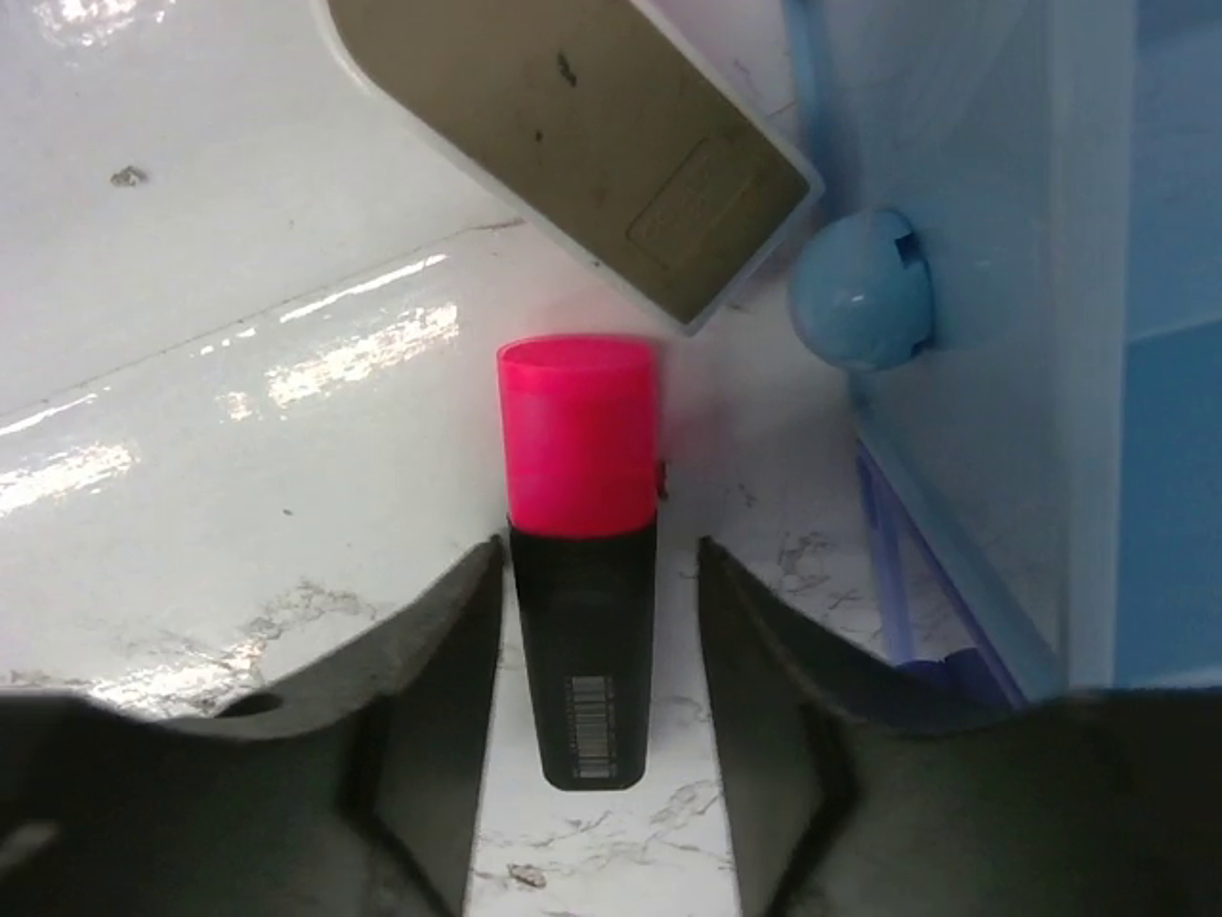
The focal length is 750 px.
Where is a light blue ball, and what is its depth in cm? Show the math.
Position in the image: (860, 287)
Edges: (850, 214), (870, 371)
Apparent size = √((870 − 850)² + (371 − 214)²) = 158 px
Physical size ≈ 1.9 cm
Depth = focal length × physical size / apparent size = 750 × 1.9 / 158 = 9.0 cm
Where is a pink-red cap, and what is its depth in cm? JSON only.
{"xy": [581, 444], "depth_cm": 12.4}
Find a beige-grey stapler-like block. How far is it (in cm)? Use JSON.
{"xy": [573, 134], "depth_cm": 8.4}
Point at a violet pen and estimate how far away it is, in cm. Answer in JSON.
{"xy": [888, 558], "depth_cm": 15.3}
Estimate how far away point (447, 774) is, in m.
0.100
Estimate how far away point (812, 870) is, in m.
0.069
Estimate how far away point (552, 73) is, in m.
0.080
